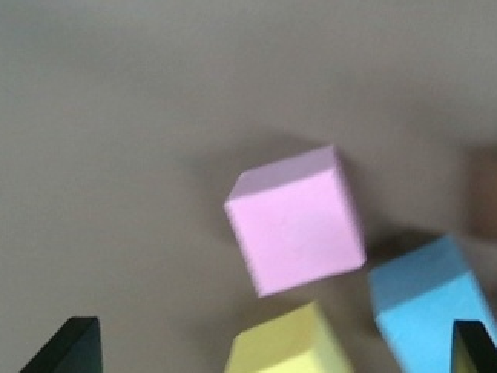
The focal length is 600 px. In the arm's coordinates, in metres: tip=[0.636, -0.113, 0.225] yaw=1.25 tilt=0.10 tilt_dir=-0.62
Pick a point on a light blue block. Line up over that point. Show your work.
Light blue block: pixel (425, 290)
Where the gripper would land: (303, 185)
Error right in the image ~ 0.069 m
Error up in the image ~ -0.067 m
Image right, in the arm's axes = (cos(yaw), sin(yaw)) = (cos(1.25), sin(1.25)) = (0.315, 0.949)
Image up, in the arm's axes = (-sin(yaw), cos(yaw)) = (-0.949, 0.315)
Move = error right * image right + error up * image up = 0.069 * (0.315, 0.949) + (-0.067) * (-0.949, 0.315) = (0.085, 0.044) m
New position = tip + move = (0.636, -0.113) + (0.085, 0.044) = (0.721, -0.069) m
Distance to move = sqrt(0.085**2 + 0.044**2) = 0.096 m
Lined up before the move (within 0.02 m)? 0.096 >= 0.02, so no
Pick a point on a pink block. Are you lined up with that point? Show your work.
Pink block: pixel (289, 206)
Where the gripper would land: (303, 185)
Error right in the image ~ -0.009 m
Error up in the image ~ -0.012 m
Image right, in the arm's axes = (cos(yaw), sin(yaw)) = (cos(1.25), sin(1.25)) = (0.315, 0.949)
Image up, in the arm's axes = (-sin(yaw), cos(yaw)) = (-0.949, 0.315)
Move = error right * image right + error up * image up = -0.009 * (0.315, 0.949) + (-0.012) * (-0.949, 0.315) = (0.009, -0.012) m
New position = tip + move = (0.636, -0.113) + (0.009, -0.012) = (0.645, -0.125) m
Distance to move = sqrt(0.009**2 + (-0.012)**2) = 0.015 m
Lined up (within 0.02 m)? 0.015 < 0.02, so yes
